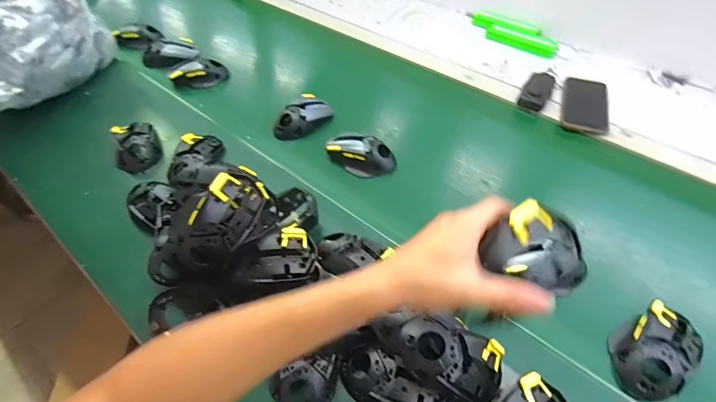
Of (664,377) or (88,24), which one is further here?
(88,24)

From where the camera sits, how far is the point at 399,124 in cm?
159.6

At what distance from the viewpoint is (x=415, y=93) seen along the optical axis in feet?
5.074

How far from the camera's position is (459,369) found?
1.259 ft

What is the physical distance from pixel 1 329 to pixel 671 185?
171.0 centimetres

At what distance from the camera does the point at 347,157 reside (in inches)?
25.02

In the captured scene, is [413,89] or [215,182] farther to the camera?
[413,89]

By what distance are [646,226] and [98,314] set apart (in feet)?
4.810

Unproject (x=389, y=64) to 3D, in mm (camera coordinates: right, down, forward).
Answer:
(117, -502, 1454)

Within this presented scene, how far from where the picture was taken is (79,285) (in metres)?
1.237

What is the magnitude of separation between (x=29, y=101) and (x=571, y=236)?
2.763ft

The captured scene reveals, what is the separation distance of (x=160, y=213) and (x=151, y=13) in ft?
7.311

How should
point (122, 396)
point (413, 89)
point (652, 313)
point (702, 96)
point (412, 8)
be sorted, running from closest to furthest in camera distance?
point (122, 396) < point (652, 313) < point (702, 96) < point (412, 8) < point (413, 89)

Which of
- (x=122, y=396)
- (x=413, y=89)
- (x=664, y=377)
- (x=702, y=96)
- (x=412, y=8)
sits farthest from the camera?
(x=413, y=89)

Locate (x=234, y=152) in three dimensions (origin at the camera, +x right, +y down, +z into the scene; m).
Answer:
(-0.209, -0.081, 0.670)

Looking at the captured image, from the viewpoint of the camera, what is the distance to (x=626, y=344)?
0.437 metres

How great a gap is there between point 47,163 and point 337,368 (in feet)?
2.547

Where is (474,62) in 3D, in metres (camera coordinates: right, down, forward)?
(0.248, -0.296, 0.848)

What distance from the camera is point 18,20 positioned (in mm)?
644

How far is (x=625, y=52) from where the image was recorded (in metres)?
0.983

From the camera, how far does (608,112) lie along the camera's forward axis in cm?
70.9

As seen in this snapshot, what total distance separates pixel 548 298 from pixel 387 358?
0.627ft

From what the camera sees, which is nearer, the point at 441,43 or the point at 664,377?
the point at 664,377
